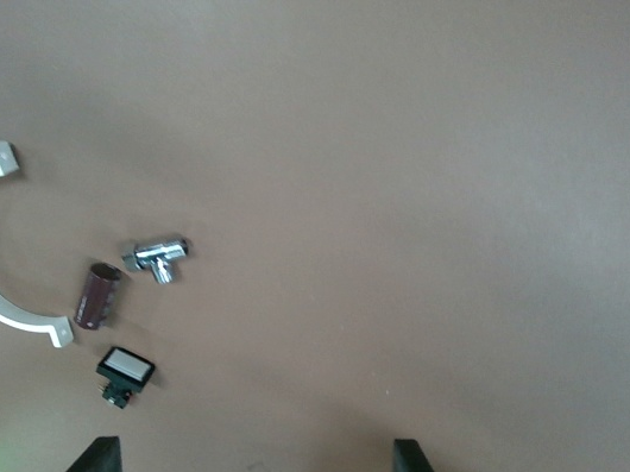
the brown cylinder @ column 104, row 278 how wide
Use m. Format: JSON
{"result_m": 0.028}
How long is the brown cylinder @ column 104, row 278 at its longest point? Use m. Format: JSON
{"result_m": 0.067}
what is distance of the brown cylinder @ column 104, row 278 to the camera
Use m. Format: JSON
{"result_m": 0.428}
